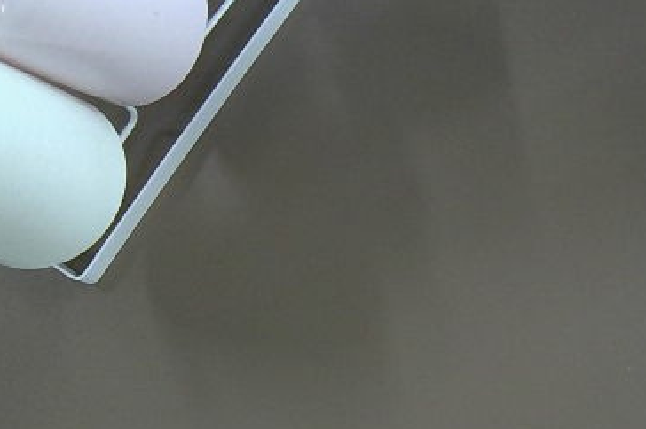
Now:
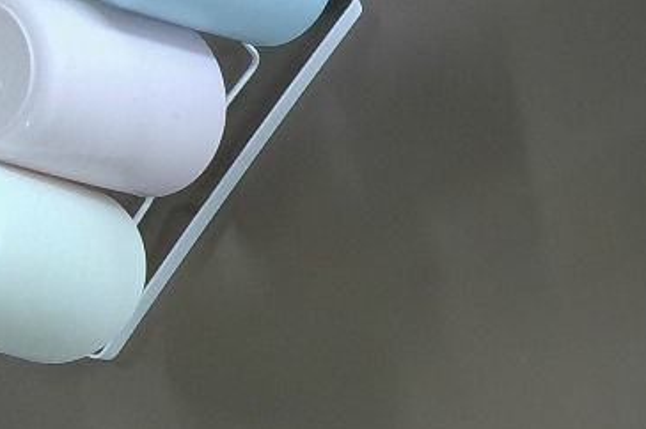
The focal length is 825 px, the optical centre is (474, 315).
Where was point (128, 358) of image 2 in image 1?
[110, 283]
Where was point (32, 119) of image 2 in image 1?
[9, 2]
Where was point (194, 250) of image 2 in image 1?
[177, 175]
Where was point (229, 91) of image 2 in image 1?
[213, 12]
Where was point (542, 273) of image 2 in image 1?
[525, 197]
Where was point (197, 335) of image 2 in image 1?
[180, 259]
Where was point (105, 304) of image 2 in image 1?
[84, 203]
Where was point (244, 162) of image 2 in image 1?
[227, 86]
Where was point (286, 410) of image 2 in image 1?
[269, 333]
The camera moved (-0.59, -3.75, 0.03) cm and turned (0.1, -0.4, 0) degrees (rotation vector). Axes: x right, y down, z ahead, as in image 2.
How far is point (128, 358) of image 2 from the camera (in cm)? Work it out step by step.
Same point in image 1: (110, 283)
Lens distortion: small
With the camera's turn undone = (110, 283) rotated by (-0.1, 0.4, 0) degrees = (117, 285)
Disparity in y = 285 - 358 = -73 px
Pixels from centre = 285 - 315 = -30 px
Depth = (focal length · move down - pixels from centre · move ahead) / disparity = (825 · (-3.75) - (-30) · 0.03) / (-73) = (-3093.75 - (-0.9)) / (-73) = -3092.85 / (-73) = 42.4 cm
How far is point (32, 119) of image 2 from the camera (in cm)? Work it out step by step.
Same point in image 1: (9, 2)
Lens distortion: small
With the camera's turn undone = (9, 2) rotated by (-0.1, 0.4, 0) degrees = (17, 5)
Disparity in y = 5 - 119 = -114 px
Pixels from centre = 5 - 315 = -310 px
Depth = (focal length · move down - pixels from centre · move ahead) / disparity = (825 · (-3.75) - (-310) · 0.03) / (-114) = (-3093.75 - (-9.3)) / (-114) = -3084.45 / (-114) = 27.1 cm
